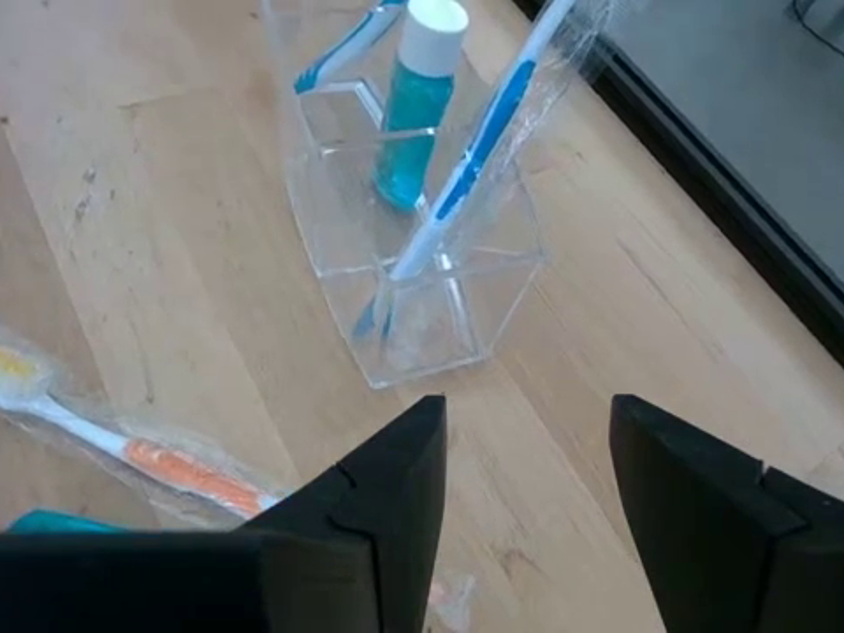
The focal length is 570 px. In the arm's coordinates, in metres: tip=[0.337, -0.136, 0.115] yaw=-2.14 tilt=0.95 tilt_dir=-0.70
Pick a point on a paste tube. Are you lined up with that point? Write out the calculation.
Paste tube: pixel (414, 99)
Going straight down, the gripper lands at: (446, 543)
Offset right in the picture ≈ -0.027 m
Offset up in the picture ≈ 0.146 m
Picture right, in the arm's axes = (cos(yaw), sin(yaw)) = (cos(-2.14), sin(-2.14)) = (-0.539, -0.842)
Picture up, in the arm's axes = (-sin(yaw), cos(yaw)) = (0.842, -0.539)
Move = offset right · picture right + offset up · picture up = -0.027 · (-0.539, -0.842) + 0.146 · (0.842, -0.539) = (0.137, -0.056) m
New position = tip + move = (0.337, -0.136) + (0.137, -0.056) = (0.474, -0.192) m
Distance to move = √(0.137² + (-0.056)²) = 0.148 m
Lined up (within 0.02 m)? 0.148 ≥ 0.02, so no
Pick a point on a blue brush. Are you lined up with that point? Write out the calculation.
Blue brush: pixel (487, 132)
Going straight down, the gripper lands at: (446, 543)
Offset right in the picture ≈ -0.001 m
Offset up in the picture ≈ 0.115 m
Picture right, in the arm's axes = (cos(yaw), sin(yaw)) = (cos(-2.14), sin(-2.14)) = (-0.539, -0.842)
Picture up, in the arm's axes = (-sin(yaw), cos(yaw)) = (0.842, -0.539)
Move = offset right · picture right + offset up · picture up = -0.001 · (-0.539, -0.842) + 0.115 · (0.842, -0.539) = (0.097, -0.061) m
New position = tip + move = (0.337, -0.136) + (0.097, -0.061) = (0.434, -0.197) m
Distance to move = √(0.097² + (-0.061)²) = 0.115 m
Lined up (within 0.02 m)? 0.115 ≥ 0.02, so no
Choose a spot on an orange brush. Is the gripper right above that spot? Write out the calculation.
Orange brush: pixel (85, 422)
Going straight down, the gripper lands at: (446, 543)
Offset right in the picture ≈ -0.130 m
Offset up in the picture ≈ 0.033 m
Picture right, in the arm's axes = (cos(yaw), sin(yaw)) = (cos(-2.14), sin(-2.14)) = (-0.539, -0.842)
Picture up, in the arm's axes = (-sin(yaw), cos(yaw)) = (0.842, -0.539)
Move = offset right · picture right + offset up · picture up = -0.130 · (-0.539, -0.842) + 0.033 · (0.842, -0.539) = (0.098, 0.092) m
New position = tip + move = (0.337, -0.136) + (0.098, 0.092) = (0.435, -0.044) m
Distance to move = √(0.098² + 0.092²) = 0.134 m
Lined up (within 0.02 m)? 0.134 ≥ 0.02, so no
